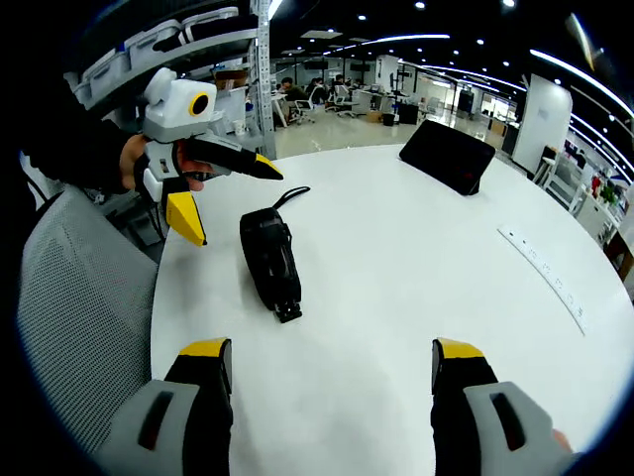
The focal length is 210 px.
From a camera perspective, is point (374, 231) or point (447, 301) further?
point (374, 231)

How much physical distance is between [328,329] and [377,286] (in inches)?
3.02

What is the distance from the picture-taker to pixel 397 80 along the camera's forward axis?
3.979 metres

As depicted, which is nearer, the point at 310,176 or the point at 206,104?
the point at 206,104

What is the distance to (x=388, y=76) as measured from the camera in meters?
4.225

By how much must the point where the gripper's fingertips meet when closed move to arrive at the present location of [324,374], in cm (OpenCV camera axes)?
(-0.5, 5.7, 3.9)

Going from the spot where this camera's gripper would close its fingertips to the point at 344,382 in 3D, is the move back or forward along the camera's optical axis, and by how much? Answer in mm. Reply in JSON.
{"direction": "forward", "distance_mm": 32}

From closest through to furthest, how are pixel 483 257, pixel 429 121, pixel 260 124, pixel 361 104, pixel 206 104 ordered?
pixel 206 104
pixel 483 257
pixel 429 121
pixel 260 124
pixel 361 104

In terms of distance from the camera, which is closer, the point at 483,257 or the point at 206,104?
the point at 206,104

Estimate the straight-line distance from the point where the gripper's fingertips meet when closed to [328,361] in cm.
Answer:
6.7

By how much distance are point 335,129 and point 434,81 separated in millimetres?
3626

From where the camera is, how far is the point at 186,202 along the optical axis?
0.124 m

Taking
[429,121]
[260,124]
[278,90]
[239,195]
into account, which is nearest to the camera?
[239,195]

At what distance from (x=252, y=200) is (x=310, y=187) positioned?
11.6 cm

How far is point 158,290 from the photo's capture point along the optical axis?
229 millimetres

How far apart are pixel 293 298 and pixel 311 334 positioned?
41 millimetres

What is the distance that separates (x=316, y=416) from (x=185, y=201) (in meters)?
0.200

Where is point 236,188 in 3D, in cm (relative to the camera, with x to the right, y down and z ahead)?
(-19.4, -11.9, 41.9)

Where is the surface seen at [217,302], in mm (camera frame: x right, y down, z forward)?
(-128, 71, 220)

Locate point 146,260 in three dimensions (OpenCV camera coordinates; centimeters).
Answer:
(-29.1, 2.7, 24.9)

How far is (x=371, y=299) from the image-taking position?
0.723 ft

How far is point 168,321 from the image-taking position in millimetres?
196

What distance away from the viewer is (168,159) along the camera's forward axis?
0.481 ft

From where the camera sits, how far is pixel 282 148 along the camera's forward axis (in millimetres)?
2930

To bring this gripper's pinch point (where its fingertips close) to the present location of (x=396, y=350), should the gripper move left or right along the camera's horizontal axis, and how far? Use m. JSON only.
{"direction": "right", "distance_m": 0.065}

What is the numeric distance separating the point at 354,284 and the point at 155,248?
4.933 ft

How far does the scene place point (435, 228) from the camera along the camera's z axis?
0.994 ft
